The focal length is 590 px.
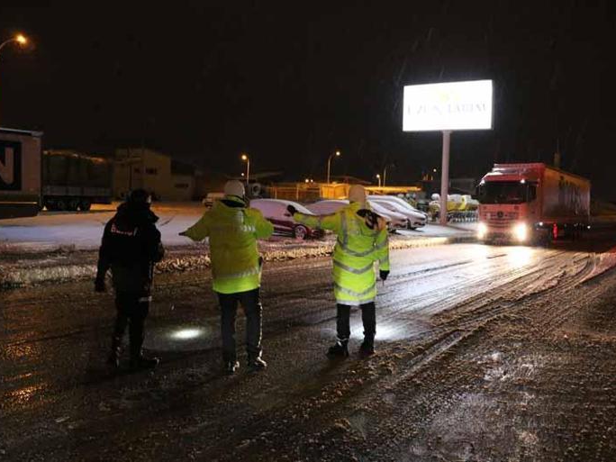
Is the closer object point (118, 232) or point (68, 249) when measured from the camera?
point (118, 232)

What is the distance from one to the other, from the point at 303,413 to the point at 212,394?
92 cm

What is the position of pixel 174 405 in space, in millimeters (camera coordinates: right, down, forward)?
(-1102, 1441, 4867)

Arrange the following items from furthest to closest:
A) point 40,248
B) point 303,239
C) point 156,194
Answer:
1. point 156,194
2. point 303,239
3. point 40,248

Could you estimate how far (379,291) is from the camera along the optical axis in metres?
10.9

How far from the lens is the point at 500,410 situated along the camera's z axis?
16.0 feet

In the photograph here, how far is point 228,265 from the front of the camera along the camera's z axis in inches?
221

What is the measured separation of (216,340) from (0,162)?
16.5 m

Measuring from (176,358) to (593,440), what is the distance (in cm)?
401

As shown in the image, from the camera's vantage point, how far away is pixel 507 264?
52.6 ft

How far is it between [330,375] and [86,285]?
7007 mm

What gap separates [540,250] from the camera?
21.4 m

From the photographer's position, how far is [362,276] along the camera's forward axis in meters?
6.24

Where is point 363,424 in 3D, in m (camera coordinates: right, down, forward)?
(0.43, 1.49, 4.50)

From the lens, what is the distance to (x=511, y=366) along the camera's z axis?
6.15 metres

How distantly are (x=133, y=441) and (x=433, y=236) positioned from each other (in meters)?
23.8

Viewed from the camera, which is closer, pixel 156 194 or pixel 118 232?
pixel 118 232

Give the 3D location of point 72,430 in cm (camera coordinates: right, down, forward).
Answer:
(-172, 145, 433)

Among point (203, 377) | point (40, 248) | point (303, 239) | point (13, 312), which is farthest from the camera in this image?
point (303, 239)

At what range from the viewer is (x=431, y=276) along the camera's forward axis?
13.1 metres

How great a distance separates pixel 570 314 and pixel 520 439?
536 cm

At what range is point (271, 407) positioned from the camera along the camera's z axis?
4.84 metres

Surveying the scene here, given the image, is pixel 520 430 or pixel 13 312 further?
pixel 13 312
